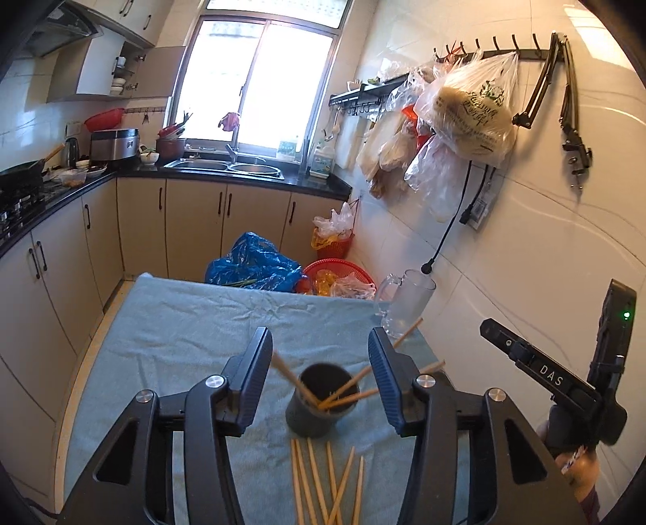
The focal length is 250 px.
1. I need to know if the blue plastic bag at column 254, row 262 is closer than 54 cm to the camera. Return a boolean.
false
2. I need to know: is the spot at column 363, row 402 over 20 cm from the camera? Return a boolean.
true
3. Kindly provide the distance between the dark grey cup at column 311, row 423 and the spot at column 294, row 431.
5.1 cm
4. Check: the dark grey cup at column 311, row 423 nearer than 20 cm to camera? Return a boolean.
false
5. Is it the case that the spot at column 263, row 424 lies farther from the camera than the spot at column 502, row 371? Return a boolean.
false
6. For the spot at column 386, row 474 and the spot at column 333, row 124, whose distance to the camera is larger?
the spot at column 333, row 124
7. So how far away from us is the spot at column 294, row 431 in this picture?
30.6 cm
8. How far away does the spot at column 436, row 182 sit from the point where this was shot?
64.4 cm
